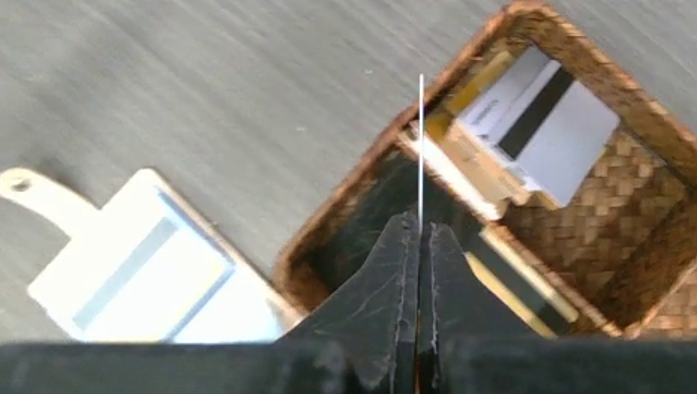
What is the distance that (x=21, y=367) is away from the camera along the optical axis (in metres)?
0.037

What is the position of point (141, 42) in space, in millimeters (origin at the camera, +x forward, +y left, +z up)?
(409, 125, 95)

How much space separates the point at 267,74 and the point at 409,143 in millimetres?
122

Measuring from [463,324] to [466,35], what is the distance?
1.062ft

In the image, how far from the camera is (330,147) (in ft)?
1.299

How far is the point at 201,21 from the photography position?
404 millimetres

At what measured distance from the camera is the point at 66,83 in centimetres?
41.7

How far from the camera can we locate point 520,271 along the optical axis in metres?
0.375

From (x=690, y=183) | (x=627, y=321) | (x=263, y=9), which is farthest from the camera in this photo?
(x=263, y=9)

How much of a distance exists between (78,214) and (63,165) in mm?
32

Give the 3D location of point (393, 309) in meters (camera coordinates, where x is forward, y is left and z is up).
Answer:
(0.091, -0.007, -0.016)

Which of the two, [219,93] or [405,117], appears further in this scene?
[219,93]

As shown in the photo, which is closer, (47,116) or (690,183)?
(690,183)

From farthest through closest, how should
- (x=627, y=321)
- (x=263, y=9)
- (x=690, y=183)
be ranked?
(x=263, y=9) → (x=690, y=183) → (x=627, y=321)

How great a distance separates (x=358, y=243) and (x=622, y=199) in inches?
6.30

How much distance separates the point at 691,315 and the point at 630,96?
149 mm

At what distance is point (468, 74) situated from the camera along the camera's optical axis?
36.0 centimetres

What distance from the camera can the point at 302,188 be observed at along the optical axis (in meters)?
0.399

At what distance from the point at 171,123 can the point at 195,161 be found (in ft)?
0.089

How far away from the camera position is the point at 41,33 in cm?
41.8

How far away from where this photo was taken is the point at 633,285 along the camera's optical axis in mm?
342

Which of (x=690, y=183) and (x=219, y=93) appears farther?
(x=219, y=93)

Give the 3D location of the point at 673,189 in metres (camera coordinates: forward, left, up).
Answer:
(0.367, -0.195, 0.004)
